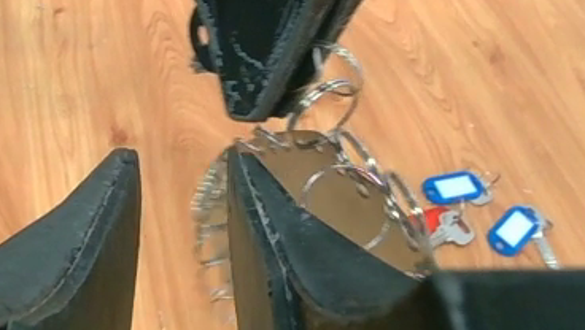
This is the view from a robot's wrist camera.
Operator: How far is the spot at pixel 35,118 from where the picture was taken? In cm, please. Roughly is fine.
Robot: roughly 44 cm
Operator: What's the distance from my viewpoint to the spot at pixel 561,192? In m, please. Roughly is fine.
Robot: roughly 0.55 m
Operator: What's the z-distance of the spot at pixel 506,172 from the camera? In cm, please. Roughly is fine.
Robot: roughly 54 cm
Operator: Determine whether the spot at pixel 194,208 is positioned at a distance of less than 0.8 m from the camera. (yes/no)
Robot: yes
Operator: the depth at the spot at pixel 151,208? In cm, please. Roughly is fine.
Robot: roughly 43 cm
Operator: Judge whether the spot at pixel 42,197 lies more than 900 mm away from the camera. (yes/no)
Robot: no
